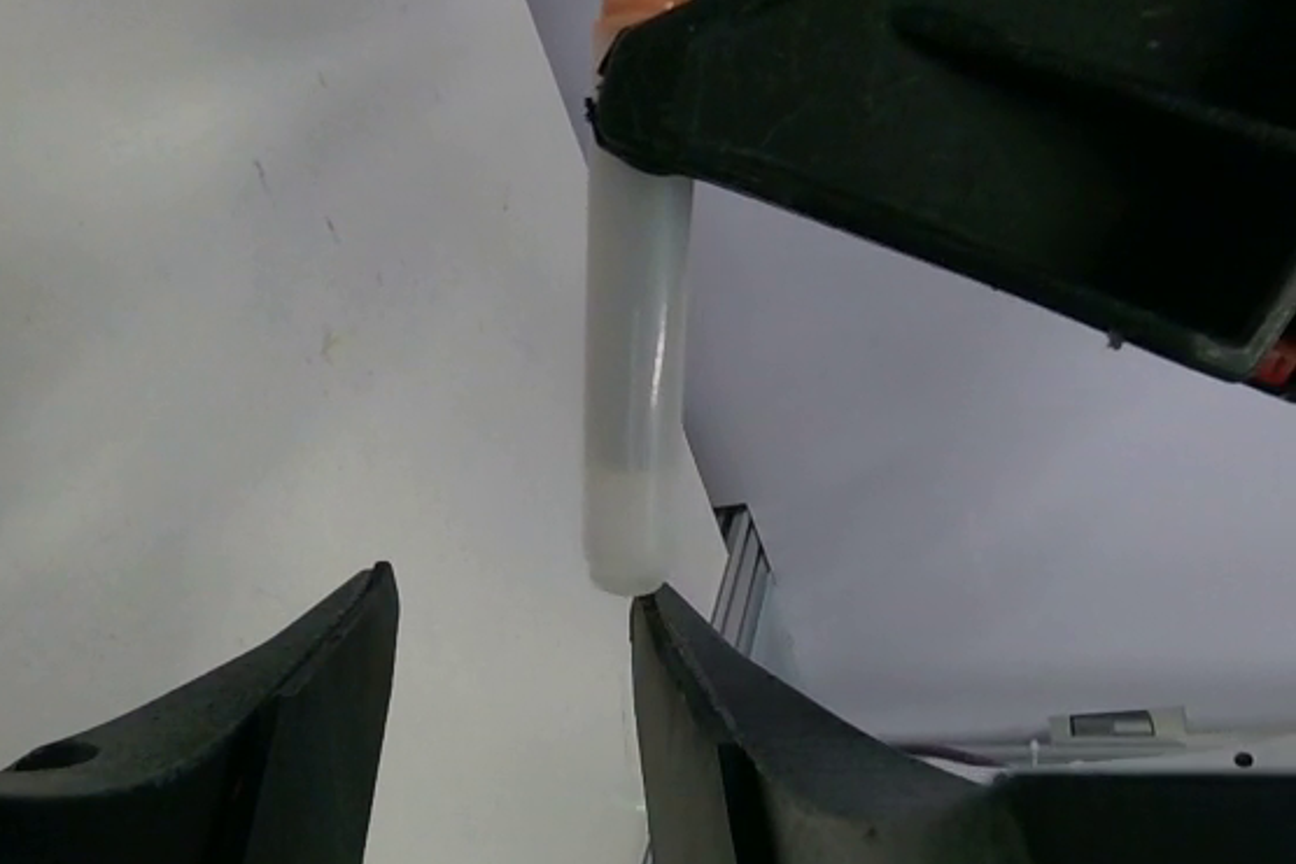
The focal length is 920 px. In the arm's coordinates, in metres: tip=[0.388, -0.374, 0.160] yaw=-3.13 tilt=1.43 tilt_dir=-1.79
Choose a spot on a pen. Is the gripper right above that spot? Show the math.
Pen: at (637, 210)
Where the gripper would land: (7, 674)
Gap right in the image ≈ -0.035 m, after correcting for the viewing angle (in raw pixels, the point is right of the landing spot)
Gap up in the image ≈ 0.036 m
Image right, in the arm's axes = (cos(yaw), sin(yaw)) = (cos(-3.13), sin(-3.13)) = (-1.000, -0.012)
Image up, in the arm's axes = (-sin(yaw), cos(yaw)) = (0.012, -1.000)
Move = gap right · image right + gap up · image up = -0.035 · (-1.000, -0.012) + 0.036 · (0.012, -1.000) = (0.035, -0.036) m
New position = tip + move = (0.388, -0.374) + (0.035, -0.036) = (0.423, -0.410) m
Distance to move = √(0.035² + (-0.036)²) = 0.050 m
Lined up (within 0.02 m)? 0.050 ≥ 0.02, so no
